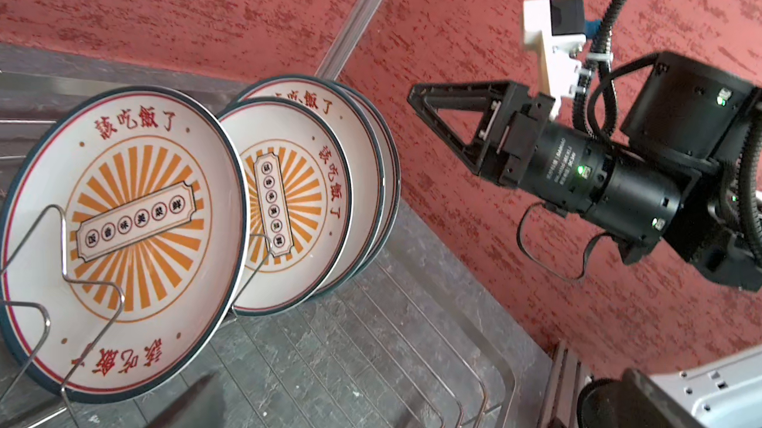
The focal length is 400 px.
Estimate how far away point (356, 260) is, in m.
0.34
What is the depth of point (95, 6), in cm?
51.0
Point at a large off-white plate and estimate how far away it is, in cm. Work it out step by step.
Pixel: (137, 160)
Edges: (77, 108), (171, 376)
Size in the image = sqrt((171 - 77)^2 + (376 - 108)^2) = 284 px
True size ≈ 17.8 cm
Depth = focal length * true size / size in the image = 400 * 17.8 / 284 = 25.1 cm
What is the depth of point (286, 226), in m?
0.35
